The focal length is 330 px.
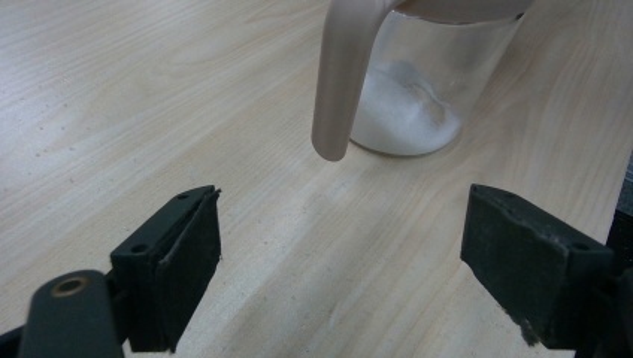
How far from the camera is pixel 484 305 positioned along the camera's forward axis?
13.2 centimetres

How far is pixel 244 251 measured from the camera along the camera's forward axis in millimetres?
141

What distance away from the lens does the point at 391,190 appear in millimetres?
164

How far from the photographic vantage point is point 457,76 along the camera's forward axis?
0.143 meters

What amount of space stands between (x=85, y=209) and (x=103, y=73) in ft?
0.338

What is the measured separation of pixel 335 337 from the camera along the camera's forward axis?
0.401 ft

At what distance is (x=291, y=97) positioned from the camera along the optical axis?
7.92 inches

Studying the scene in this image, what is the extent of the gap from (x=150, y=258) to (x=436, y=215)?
0.429 ft

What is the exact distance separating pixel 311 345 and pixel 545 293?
0.083m

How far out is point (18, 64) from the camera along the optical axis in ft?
0.674

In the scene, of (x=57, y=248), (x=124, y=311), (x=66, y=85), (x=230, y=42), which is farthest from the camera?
(x=230, y=42)

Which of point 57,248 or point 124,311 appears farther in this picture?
point 57,248

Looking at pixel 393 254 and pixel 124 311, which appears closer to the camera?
pixel 124 311

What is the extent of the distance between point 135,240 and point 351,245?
0.316 ft

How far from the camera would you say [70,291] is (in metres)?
0.059

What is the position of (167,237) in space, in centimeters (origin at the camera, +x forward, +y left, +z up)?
(6.9, 3.2, -1.3)

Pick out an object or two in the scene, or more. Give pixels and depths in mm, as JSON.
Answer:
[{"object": "jar", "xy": [418, 105], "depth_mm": 152}]

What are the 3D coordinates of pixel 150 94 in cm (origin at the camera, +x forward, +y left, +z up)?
(19.6, 10.1, 5.2)
